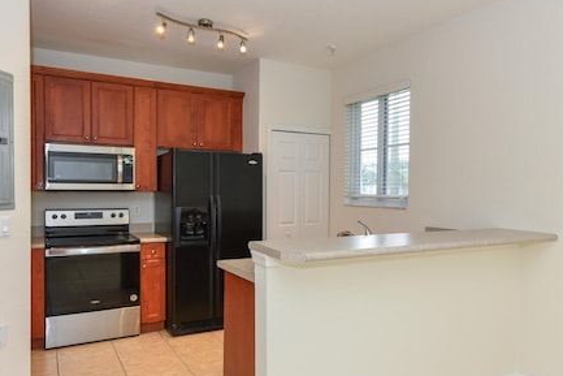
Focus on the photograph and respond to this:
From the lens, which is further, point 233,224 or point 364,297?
point 233,224

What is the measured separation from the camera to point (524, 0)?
9.58 ft

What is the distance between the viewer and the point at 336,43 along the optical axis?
3.95m

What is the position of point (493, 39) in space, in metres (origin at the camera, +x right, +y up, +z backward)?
(1.51, 1.05, -3.10)

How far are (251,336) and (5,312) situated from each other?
1.40 m

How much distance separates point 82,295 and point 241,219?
1.58 metres

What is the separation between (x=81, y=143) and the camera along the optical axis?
149 inches

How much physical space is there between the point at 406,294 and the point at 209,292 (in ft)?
7.06

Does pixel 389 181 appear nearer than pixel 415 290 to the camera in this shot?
No

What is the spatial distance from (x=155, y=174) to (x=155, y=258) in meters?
0.83

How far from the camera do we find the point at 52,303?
3.42 meters

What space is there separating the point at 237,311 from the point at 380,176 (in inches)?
89.5

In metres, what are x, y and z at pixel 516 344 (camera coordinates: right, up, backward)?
(1.61, -1.07, -2.91)

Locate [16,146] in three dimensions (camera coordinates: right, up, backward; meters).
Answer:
(-1.52, 0.24, -2.35)

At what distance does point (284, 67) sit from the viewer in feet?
14.9

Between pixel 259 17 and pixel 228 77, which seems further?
pixel 228 77

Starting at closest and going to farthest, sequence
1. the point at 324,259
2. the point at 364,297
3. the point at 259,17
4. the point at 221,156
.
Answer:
1. the point at 324,259
2. the point at 364,297
3. the point at 259,17
4. the point at 221,156

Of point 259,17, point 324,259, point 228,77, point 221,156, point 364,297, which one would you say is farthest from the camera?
point 228,77

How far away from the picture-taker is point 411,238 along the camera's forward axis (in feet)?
7.62

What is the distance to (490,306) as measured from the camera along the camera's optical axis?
109 inches

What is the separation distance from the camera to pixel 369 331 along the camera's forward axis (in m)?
2.24

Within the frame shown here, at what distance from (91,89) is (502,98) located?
11.2 ft

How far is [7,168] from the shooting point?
7.48 feet
